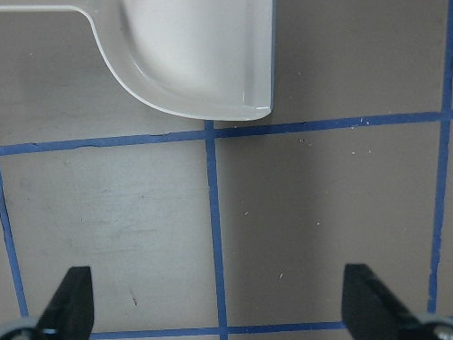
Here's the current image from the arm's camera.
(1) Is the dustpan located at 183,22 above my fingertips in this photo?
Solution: yes
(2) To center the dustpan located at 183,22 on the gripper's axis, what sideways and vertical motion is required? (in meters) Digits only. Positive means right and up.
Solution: [-0.022, 0.124]
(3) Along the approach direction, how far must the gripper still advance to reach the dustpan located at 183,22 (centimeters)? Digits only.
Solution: 27.7
